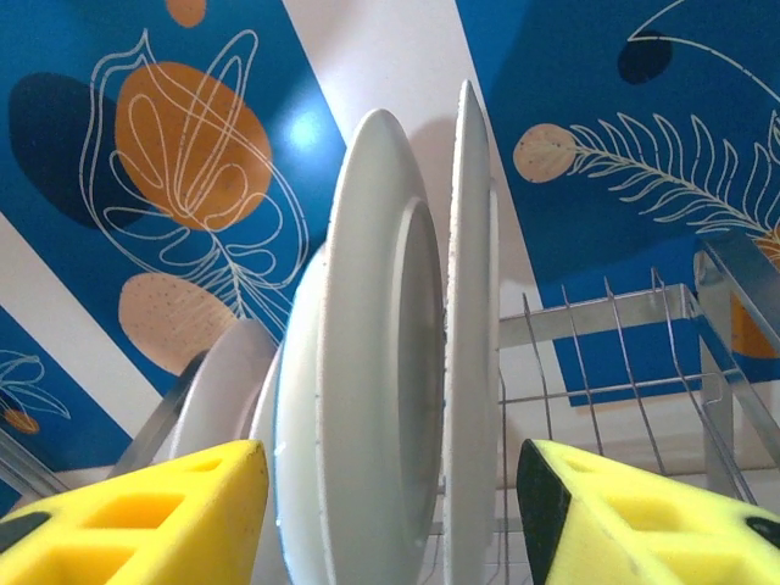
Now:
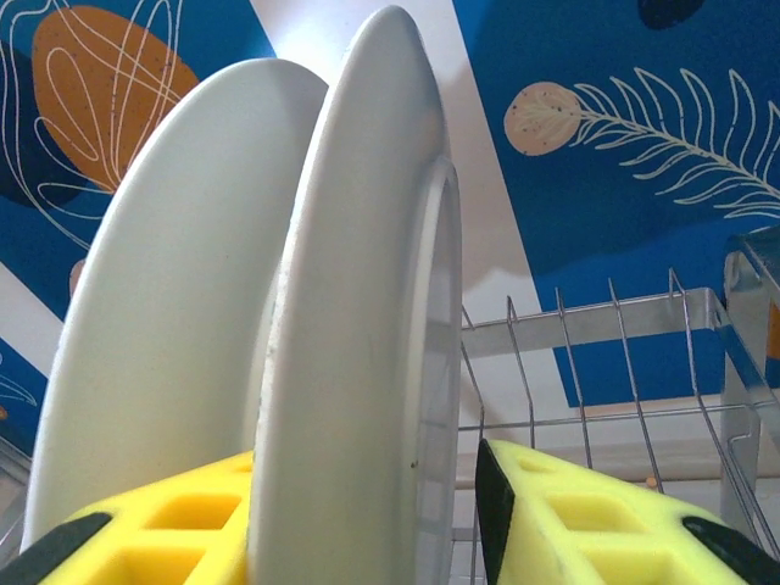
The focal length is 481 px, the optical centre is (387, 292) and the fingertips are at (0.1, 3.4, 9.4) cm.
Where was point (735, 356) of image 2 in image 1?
[708, 340]
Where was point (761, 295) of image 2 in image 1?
[723, 287]
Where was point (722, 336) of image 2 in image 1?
[696, 324]
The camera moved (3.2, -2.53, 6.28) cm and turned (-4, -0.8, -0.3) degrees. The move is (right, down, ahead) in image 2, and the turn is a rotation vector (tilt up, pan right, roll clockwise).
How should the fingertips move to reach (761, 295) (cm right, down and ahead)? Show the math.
Match in image 1: (723, 287)
Lens distortion: small
Without the rotation = (723, 287) rotated by (4, 0.8, 0.3) degrees = (734, 255)
Disparity in y = 255 - 295 = -40 px
Pixels from centre = 255 - 292 = -37 px
Depth = (focal length · move down - pixels from centre · move ahead) / disparity = (481 · (-2.53) - (-37) · 6.28) / (-40) = (-1216.93 - (-232.36)) / (-40) = -984.57 / (-40) = 24.6 cm
Right of the camera ≈ 19.4 cm
Down from the camera ≈ 0.2 cm
Offset = (right, down, depth) - fingertips = (19.4, 0.2, 24.6) - (0.1, 3.4, 9.4) = (19.3, -3.2, 15.2) cm
If I closed now, would that point be between the fingertips? no
